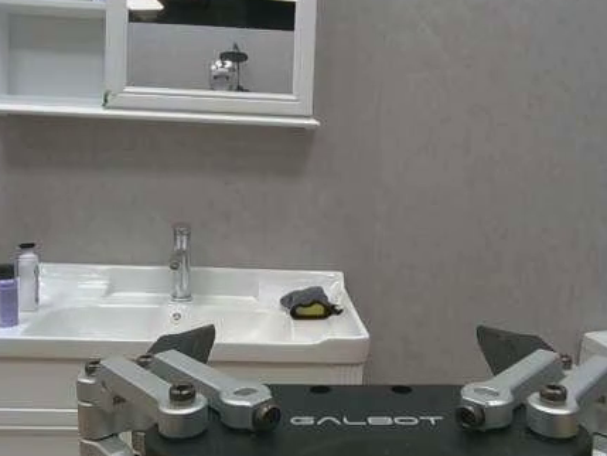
**Question:** If I drew a straight line from the dark cap near (29, 245) to the spot at (437, 349), how long would it be? [meters]
**Answer:** 1.05 m.

**Question:** The dark cap near (29, 245) is how far from the camera? [meters]
**Answer:** 1.22 m.

**Question:** Give me the range from the camera to the spot at (19, 299). [meters]
**Answer:** 1.23 m.

**Question:** I need to know which is nearer the camera, the spot at (43, 425) or the spot at (483, 300).
**Answer:** The spot at (43, 425).

**Question:** What depth does the camera see the spot at (204, 237) at? [meters]
**Answer:** 1.43 m.

**Question:** how far between the spot at (89, 3) and the spot at (43, 425)
[meters]
**Answer:** 0.91 m.

